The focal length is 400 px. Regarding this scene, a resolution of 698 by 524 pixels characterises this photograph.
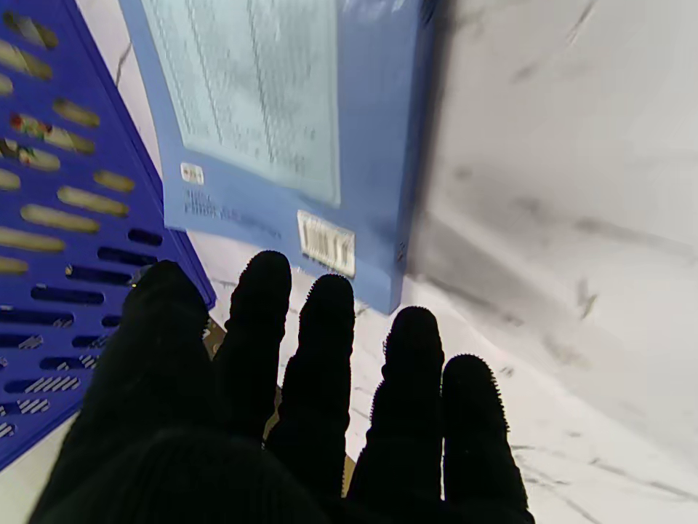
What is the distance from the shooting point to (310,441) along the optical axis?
0.306ft

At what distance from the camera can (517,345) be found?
0.509 feet

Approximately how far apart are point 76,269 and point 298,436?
0.786 feet

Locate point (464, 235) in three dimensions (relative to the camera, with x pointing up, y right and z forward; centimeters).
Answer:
(0.9, 3.9, 14.2)

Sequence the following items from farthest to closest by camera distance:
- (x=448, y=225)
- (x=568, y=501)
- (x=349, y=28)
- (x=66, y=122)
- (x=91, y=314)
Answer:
(x=91, y=314) > (x=66, y=122) > (x=568, y=501) > (x=448, y=225) > (x=349, y=28)

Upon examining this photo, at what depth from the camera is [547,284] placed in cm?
13.2

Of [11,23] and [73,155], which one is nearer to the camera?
[11,23]

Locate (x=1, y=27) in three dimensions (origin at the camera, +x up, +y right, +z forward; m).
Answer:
(0.128, -0.188, 0.197)

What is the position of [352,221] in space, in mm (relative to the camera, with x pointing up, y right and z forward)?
(16, 1, 164)

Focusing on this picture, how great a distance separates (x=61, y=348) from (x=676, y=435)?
0.334 metres

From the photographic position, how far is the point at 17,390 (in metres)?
0.246

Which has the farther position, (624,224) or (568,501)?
(568,501)

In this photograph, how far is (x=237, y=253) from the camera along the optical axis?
270mm

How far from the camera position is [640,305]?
0.118 m

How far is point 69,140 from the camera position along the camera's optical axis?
0.234 m

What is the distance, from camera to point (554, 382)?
153 mm

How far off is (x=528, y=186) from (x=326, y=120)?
0.228 ft

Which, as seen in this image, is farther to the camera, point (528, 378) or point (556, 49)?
point (528, 378)

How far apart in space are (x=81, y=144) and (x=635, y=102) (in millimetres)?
278

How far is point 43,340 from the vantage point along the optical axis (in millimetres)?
250

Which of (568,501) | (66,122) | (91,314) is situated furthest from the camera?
(91,314)

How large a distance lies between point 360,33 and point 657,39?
69 mm

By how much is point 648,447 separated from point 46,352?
332 mm
